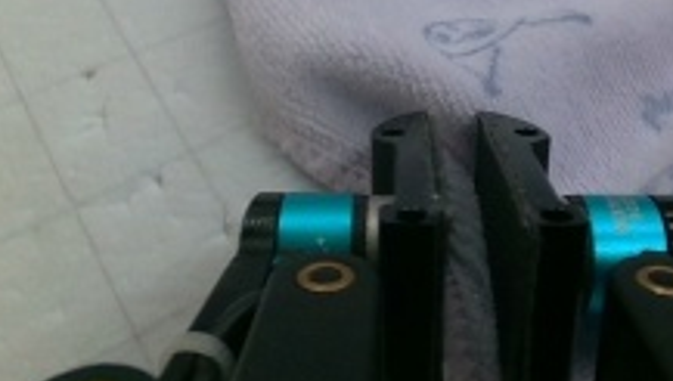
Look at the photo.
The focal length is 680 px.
What depth would a depth sensor at the camera report for the spot at (x=94, y=94)? Answer in centimeters. Roughly is fine. Just the number. -> 12
Estimate depth: the spot at (x=85, y=286). Answer in centimeters. Roughly is fine. Just the number. -> 11
depth of the spot at (x=538, y=221)
Answer in centimeters. Roughly is fine. Just the number. -> 7
Nearer to camera: the spot at (x=507, y=345), or the spot at (x=54, y=131)? -> spot at (x=507, y=345)
From where this photo was taken, how far away is the spot at (x=231, y=113)? Answer in centimeters. Roughly is fine. Just the number. -> 11
what is distance of the spot at (x=556, y=236) to the camera
Answer in centimeters. Roughly is fine. Just the number. -> 7
how far is the spot at (x=231, y=113) from the spot at (x=507, y=345) in real life
Answer in centimeters. Roughly is fine. Just the number. -> 6
